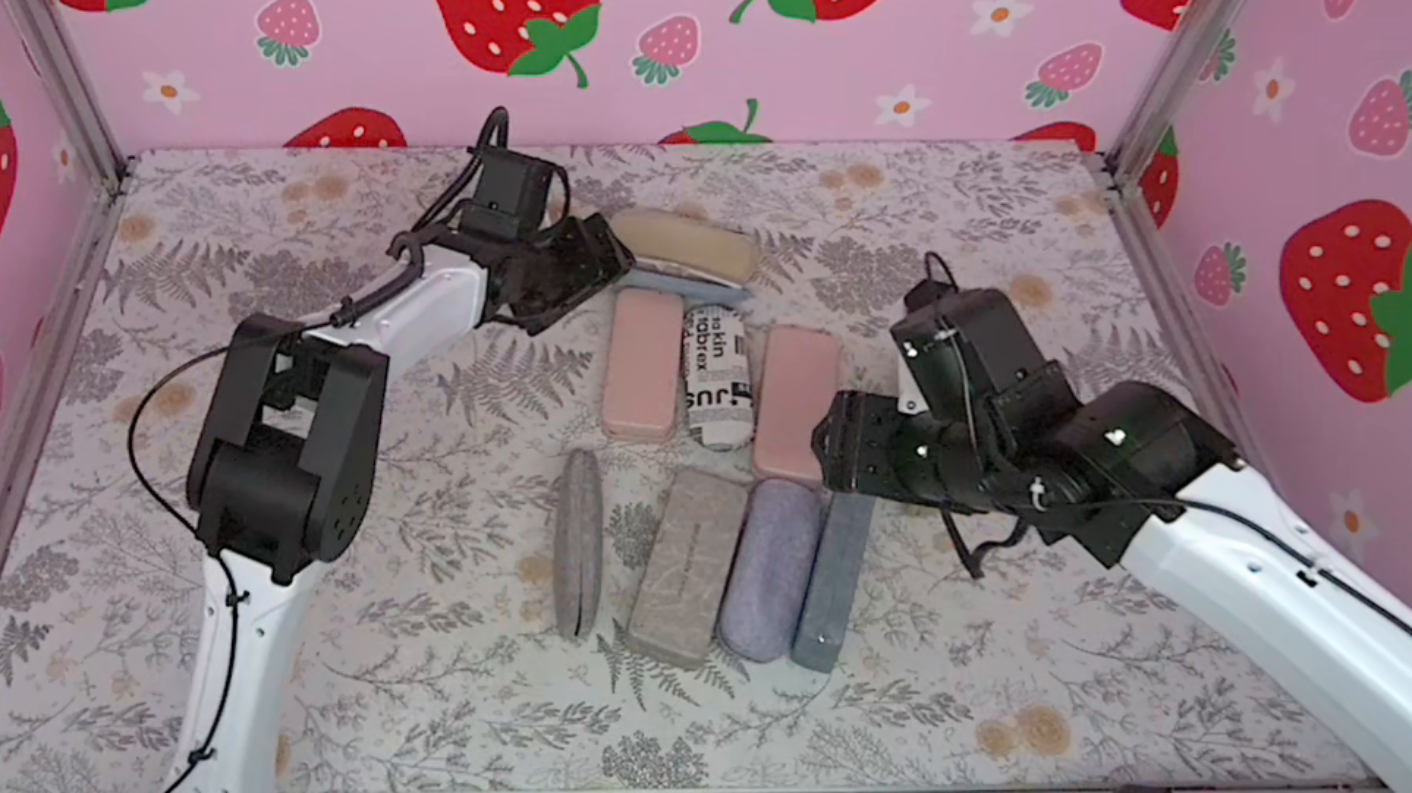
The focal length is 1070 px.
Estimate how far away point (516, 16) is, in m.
1.120
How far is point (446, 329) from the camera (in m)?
0.757
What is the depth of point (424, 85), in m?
1.184
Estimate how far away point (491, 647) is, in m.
0.888
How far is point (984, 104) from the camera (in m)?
1.219
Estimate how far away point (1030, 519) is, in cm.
54.7
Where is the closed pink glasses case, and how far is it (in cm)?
(644, 345), 106.2 cm
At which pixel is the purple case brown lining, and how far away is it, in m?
(777, 548), 0.903 m
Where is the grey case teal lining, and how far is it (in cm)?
(678, 589), 87.8 cm
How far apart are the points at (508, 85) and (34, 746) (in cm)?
76.3
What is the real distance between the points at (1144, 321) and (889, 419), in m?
0.565
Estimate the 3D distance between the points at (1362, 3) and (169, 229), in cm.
116.6
